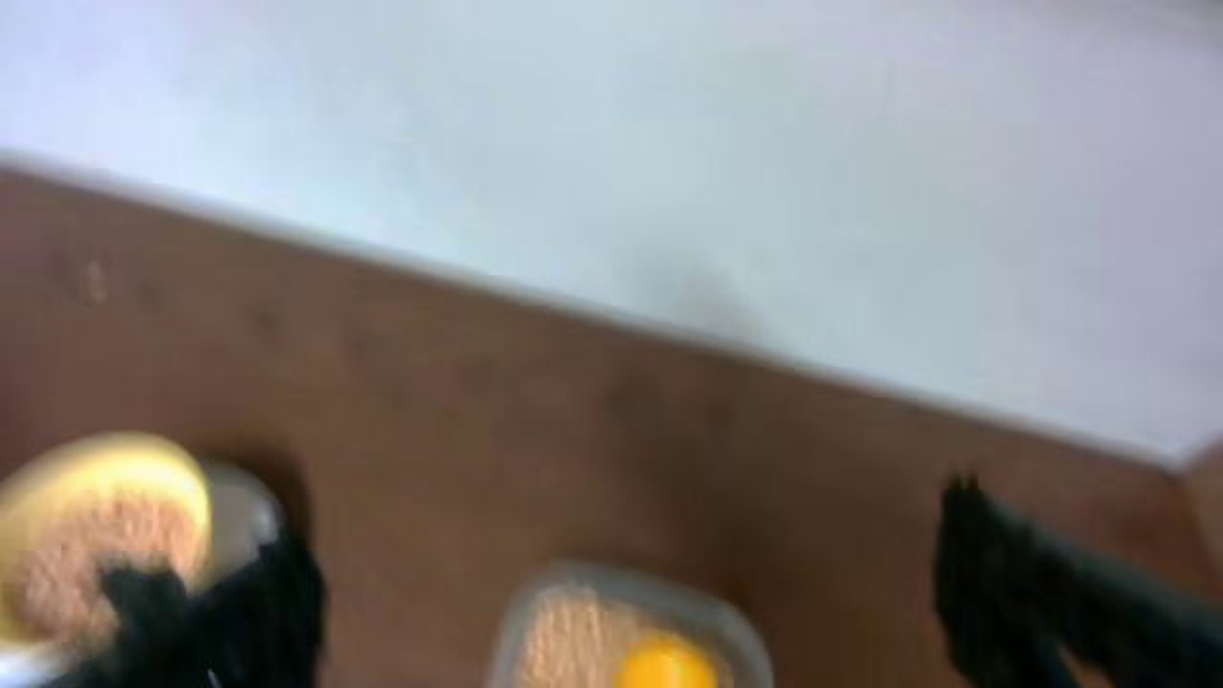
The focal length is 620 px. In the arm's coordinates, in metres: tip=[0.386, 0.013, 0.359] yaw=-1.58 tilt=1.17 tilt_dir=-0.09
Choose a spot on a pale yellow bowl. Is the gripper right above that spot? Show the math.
Pale yellow bowl: pixel (107, 465)
Going straight down, the gripper lands: below the picture
Gap right in the picture ≈ -0.257 m
Gap up in the picture ≈ 0.155 m
Picture right, in the arm's axes = (cos(yaw), sin(yaw)) = (cos(-1.58), sin(-1.58)) = (-0.009, -1.000)
Picture up, in the arm's axes = (-sin(yaw), cos(yaw)) = (1.000, -0.009)
Move = gap right * picture right + gap up * picture up = -0.257 * (-0.009, -1.000) + 0.155 * (1.000, -0.009) = (0.157, 0.256) m
Target = tip + move = (0.386, 0.013) + (0.157, 0.256) = (0.543, 0.269) m
Length of the move = sqrt(0.157^2 + 0.256^2) = 0.300 m
Lined up (within 0.02 m)? 0.300 >= 0.02, so no
